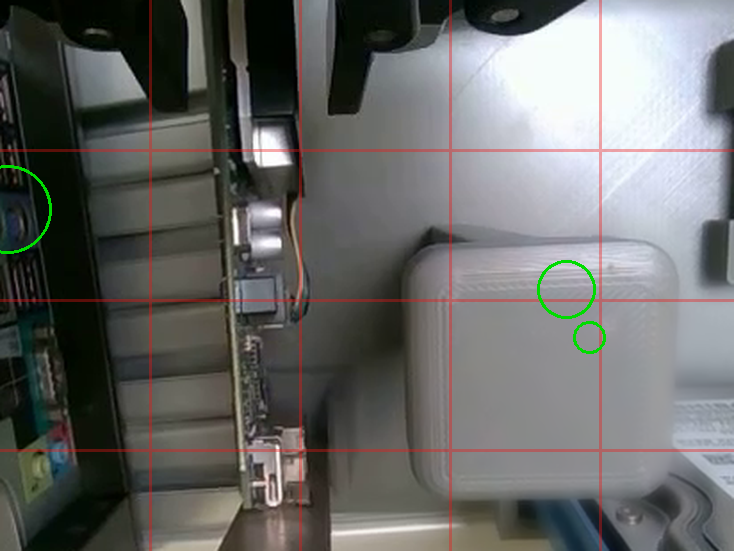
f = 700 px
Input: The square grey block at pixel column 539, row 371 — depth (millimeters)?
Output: 74 millimetres
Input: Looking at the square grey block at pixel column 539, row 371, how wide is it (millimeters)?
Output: 29 millimetres
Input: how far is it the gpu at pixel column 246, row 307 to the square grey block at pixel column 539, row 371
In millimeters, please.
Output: 72 millimetres
